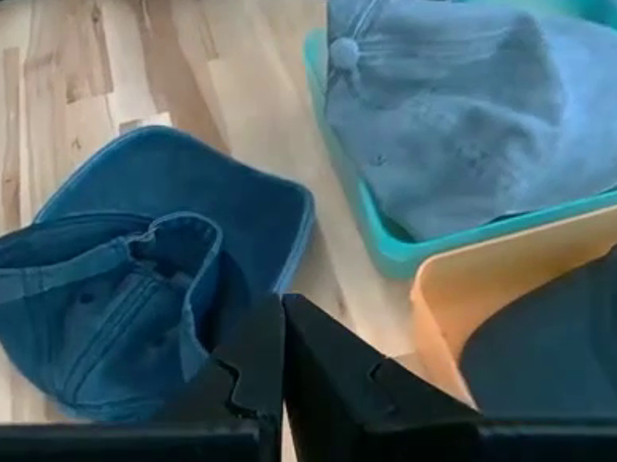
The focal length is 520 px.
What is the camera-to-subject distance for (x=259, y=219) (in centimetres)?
36.1

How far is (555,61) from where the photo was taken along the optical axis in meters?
0.319

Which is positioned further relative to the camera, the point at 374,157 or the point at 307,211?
the point at 307,211

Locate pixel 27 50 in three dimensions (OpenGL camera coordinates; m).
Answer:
(-0.278, 0.181, -0.475)

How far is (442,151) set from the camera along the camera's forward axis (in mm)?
312

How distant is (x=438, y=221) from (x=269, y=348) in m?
0.255

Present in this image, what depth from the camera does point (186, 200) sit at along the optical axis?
372mm

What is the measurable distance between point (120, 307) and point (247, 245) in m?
0.093

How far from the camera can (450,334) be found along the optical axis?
1.086 ft

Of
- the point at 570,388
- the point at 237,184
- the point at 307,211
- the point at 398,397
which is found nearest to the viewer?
the point at 398,397

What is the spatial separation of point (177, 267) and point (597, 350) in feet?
0.802

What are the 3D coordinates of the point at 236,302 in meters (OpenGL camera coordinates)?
(-0.045, -0.043, -0.312)

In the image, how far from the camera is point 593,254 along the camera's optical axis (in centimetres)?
32.9

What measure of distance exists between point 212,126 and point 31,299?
0.199m

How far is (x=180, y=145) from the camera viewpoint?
15.06 inches

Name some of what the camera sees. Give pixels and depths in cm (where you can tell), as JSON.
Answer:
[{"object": "teal bin", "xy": [404, 240], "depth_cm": 32.4}, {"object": "grey hat", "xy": [484, 97], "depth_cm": 30.9}, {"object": "orange bin", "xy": [438, 319]}]

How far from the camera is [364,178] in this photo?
315 mm

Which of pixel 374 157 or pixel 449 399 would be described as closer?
pixel 449 399
